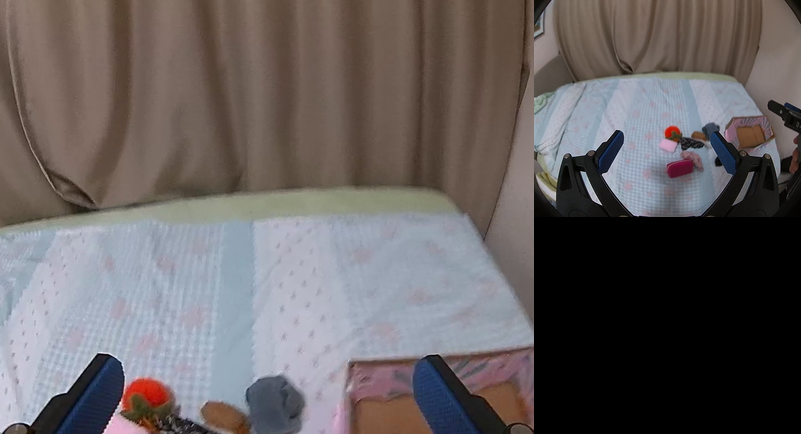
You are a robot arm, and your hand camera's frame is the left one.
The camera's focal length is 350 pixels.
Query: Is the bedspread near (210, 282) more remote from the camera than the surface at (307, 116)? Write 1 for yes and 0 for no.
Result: 0
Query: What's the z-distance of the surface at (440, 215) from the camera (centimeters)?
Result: 82
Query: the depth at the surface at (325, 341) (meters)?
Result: 0.55
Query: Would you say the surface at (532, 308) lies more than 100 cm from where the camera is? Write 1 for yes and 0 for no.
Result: 0
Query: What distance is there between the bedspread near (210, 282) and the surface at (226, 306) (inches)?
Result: 3
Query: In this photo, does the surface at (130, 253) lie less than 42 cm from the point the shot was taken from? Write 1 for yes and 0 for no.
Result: 0
